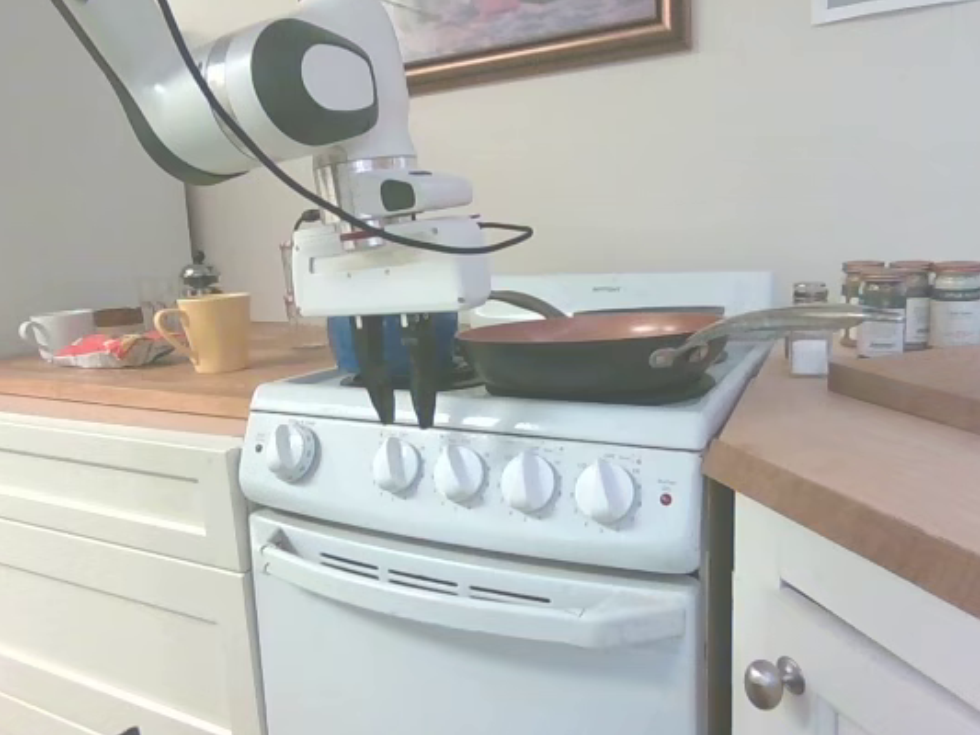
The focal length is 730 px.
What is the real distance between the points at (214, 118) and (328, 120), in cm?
7.9
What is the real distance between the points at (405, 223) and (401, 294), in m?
0.06
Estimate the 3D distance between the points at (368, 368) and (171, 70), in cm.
27.7
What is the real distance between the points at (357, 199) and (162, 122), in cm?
14.8
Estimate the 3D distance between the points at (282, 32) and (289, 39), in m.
0.007
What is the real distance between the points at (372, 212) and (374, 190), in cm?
1.7
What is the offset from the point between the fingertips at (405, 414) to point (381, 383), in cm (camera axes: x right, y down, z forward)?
-2.1, -2.7, 0.3
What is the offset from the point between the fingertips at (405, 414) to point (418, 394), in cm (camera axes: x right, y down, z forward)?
1.4, -2.0, -2.8
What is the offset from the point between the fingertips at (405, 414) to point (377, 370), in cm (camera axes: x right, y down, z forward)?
-2.4, -3.9, 0.0
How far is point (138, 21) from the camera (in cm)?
51.5
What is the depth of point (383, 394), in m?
0.64
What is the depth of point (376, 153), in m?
0.57
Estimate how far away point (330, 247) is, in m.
0.63
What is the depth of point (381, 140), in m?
0.57
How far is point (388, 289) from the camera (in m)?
0.60
